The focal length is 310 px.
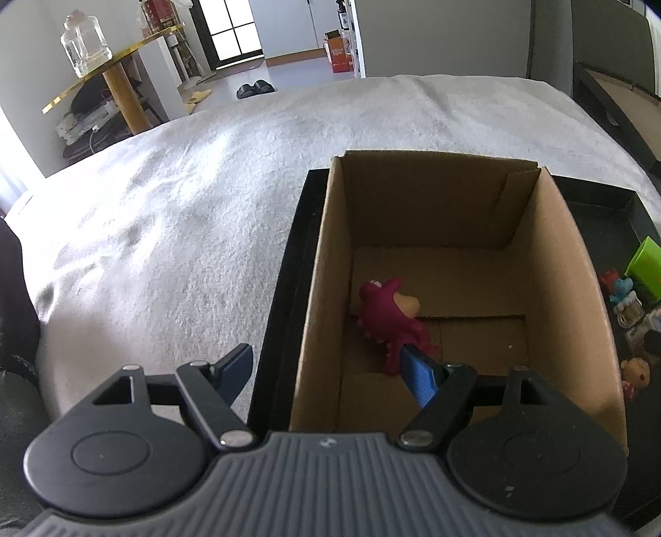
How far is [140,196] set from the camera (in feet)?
1.390

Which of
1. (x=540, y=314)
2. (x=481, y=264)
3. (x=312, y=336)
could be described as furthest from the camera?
(x=481, y=264)

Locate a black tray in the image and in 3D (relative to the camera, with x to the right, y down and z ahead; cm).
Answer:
(281, 330), at (-3.2, 4.0, 21.7)

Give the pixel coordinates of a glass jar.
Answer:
[84,43]

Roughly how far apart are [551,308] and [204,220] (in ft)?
1.151

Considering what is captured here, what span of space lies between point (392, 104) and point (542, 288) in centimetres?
41.0

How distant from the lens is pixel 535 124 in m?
0.364

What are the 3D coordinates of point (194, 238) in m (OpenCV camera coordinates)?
(-0.146, -0.041, 0.320)

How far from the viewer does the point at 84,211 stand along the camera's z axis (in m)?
0.456

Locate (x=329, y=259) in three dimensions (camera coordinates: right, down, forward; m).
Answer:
(0.002, -0.008, 0.153)

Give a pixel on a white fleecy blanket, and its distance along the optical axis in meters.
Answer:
[186, 206], 0.367 meters

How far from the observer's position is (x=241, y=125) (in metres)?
0.502

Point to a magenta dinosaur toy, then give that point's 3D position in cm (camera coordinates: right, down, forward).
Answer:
[383,318], at (3.5, 2.6, 18.3)

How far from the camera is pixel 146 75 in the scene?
1.146 m

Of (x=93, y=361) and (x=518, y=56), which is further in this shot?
(x=518, y=56)

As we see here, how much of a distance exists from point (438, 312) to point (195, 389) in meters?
0.177

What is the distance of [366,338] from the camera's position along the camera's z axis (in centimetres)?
20.7

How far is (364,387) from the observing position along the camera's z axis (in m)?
0.188

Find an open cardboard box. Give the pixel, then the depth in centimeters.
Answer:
[434,198], 20.5 centimeters

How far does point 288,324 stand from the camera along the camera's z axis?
227 millimetres

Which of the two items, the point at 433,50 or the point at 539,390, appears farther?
the point at 433,50

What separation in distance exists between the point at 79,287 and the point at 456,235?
455 millimetres
